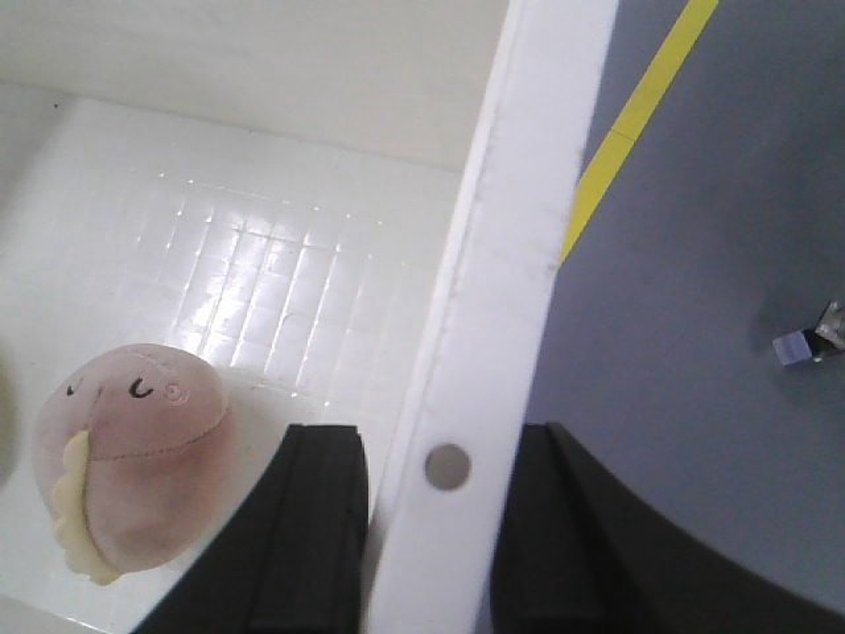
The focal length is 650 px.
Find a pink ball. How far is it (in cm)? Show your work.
Pixel: (134, 492)
Opposite edges: (103, 356), (172, 557)
Span in pixels = √((172 - 103)² + (557 - 356)²) = 213 px
Physical span ≈ 8.5 cm
Distance from the camera = focal length × physical span / span in pixels = 650 × 8.5 / 213 = 25.9 cm
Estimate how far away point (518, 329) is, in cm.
9.2
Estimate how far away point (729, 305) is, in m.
1.080
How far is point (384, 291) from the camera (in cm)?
32.5
